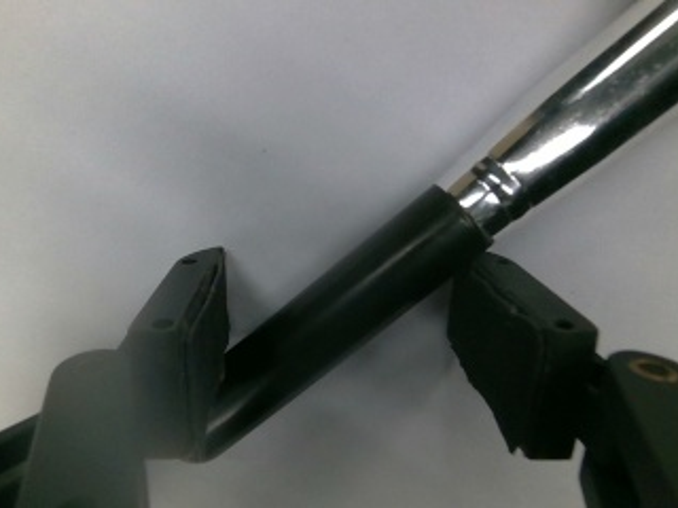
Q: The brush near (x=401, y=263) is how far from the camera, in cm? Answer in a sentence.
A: The brush near (x=401, y=263) has a depth from the camera of 8 centimetres.
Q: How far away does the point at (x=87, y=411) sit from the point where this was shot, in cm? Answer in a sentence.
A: The point at (x=87, y=411) appears at a camera distance of 5 centimetres.
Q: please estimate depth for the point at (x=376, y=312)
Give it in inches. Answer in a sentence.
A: The point at (x=376, y=312) is at a depth of 3 inches.
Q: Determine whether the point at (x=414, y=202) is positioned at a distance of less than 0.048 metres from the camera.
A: No.
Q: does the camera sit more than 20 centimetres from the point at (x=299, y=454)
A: No.
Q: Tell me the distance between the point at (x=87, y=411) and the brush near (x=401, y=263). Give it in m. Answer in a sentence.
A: Taking depth into account, the point at (x=87, y=411) and the brush near (x=401, y=263) are 0.05 metres apart.
